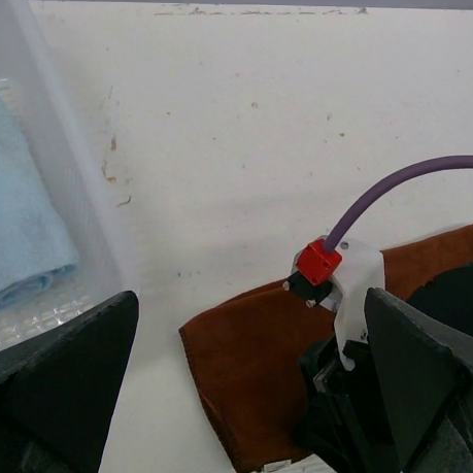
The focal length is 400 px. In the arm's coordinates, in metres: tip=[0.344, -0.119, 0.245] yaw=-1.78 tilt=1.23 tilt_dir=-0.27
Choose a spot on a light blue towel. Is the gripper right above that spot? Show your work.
Light blue towel: pixel (0, 226)
Spot straight below the gripper: (218, 351)
Error right in the picture ≈ -0.167 m
Error up in the picture ≈ 0.079 m
Picture right, in the arm's axes = (cos(yaw), sin(yaw)) = (cos(-1.78), sin(-1.78)) = (-0.208, -0.978)
Picture up, in the arm's axes = (-sin(yaw), cos(yaw)) = (0.978, -0.208)
Move = error right × picture right + error up × picture up = -0.167 × (-0.208, -0.978) + 0.079 × (0.978, -0.208) = (0.112, 0.147) m
Target = tip + move = (0.344, -0.119) + (0.112, 0.147) = (0.456, 0.028) m
Length of the move = √(0.112² + 0.147²) = 0.185 m
Lined up (within 0.02 m)? 0.185 ≥ 0.02, so no
